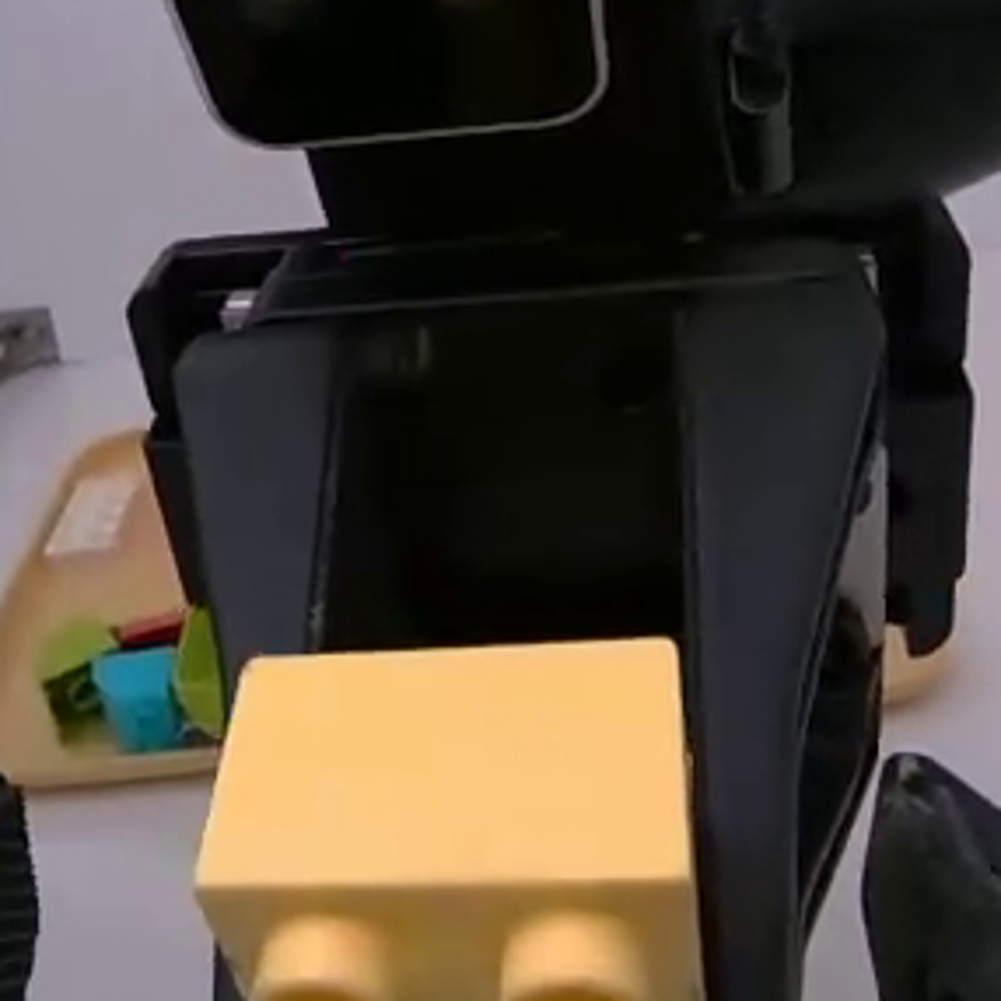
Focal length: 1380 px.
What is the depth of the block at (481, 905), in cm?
9.1
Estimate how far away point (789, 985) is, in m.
0.10
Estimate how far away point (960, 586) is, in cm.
53.7
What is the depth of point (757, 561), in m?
0.12
